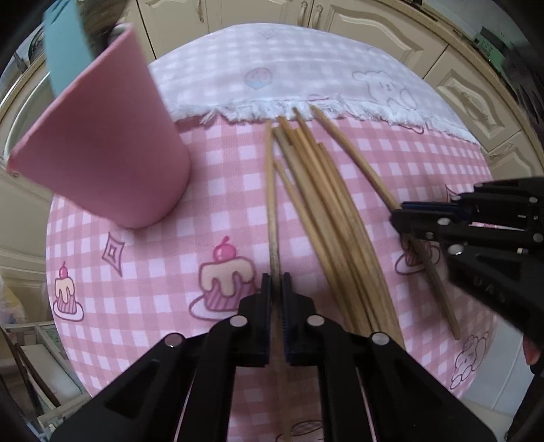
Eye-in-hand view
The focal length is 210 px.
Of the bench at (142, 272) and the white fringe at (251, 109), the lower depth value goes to the bench.
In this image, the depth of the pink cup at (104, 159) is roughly 60 millimetres.
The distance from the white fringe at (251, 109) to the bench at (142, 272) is 146 millimetres.
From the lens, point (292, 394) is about 109 millimetres away.
